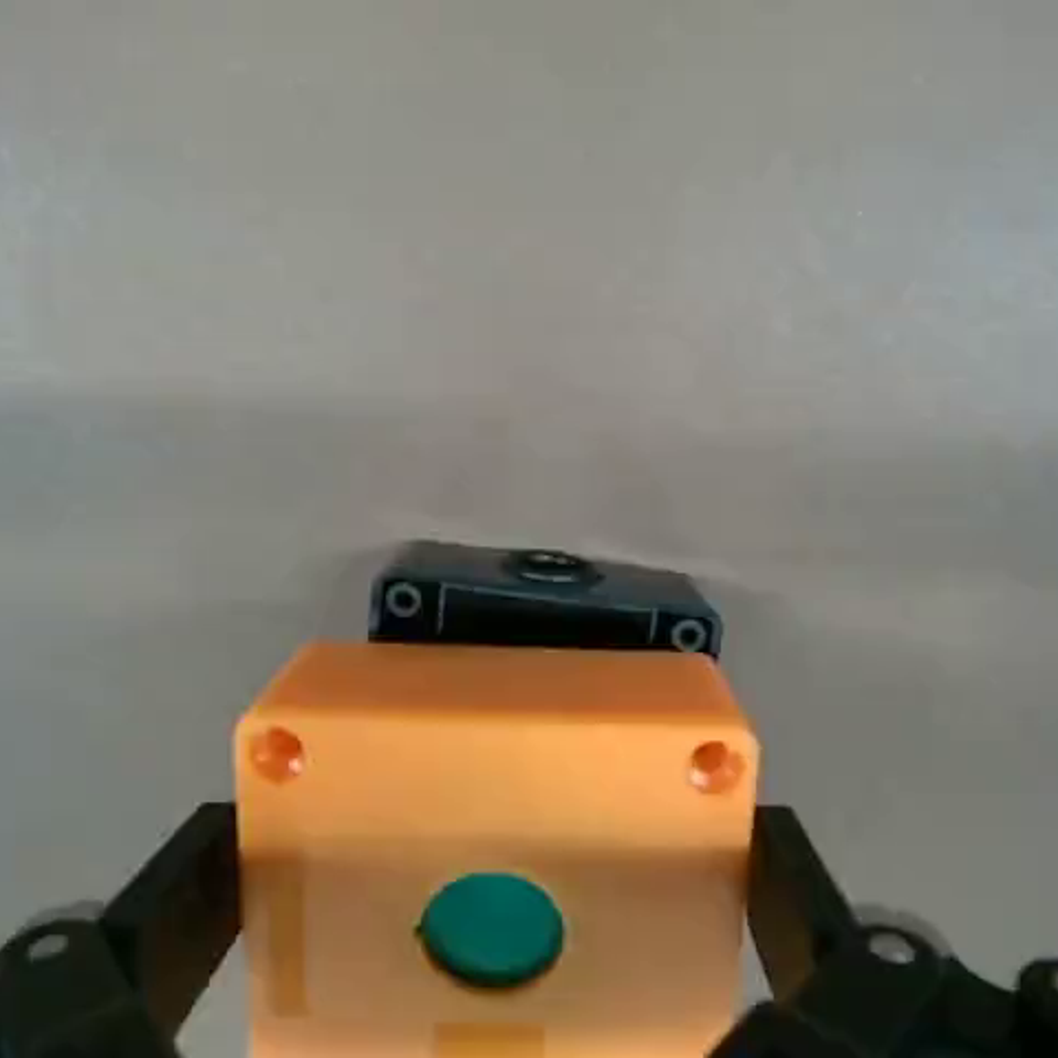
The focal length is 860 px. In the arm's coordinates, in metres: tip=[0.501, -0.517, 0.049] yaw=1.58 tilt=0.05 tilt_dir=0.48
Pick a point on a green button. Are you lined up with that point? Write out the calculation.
Green button: pixel (490, 931)
Spot straight below the gripper: (503, 818)
Error right in the picture ≈ 0.000 m
Error up in the picture ≈ -0.004 m
Picture right, in the arm's axes = (cos(yaw), sin(yaw)) = (cos(1.58), sin(1.58)) = (-0.009, 1.000)
Picture up, in the arm's axes = (-sin(yaw), cos(yaw)) = (-1.000, -0.009)
Move = error right · picture right + error up · picture up = 0.000 · (-0.009, 1.000) + (-0.004) · (-1.000, -0.009) = (0.004, 0.000) m
Goal = tip + move = (0.501, -0.517) + (0.004, 0.000) = (0.505, -0.517) m
Length of the move = √(0.004² + 0.000²) = 0.004 m
Lined up (within 0.02 m)? 0.004 < 0.02, so yes
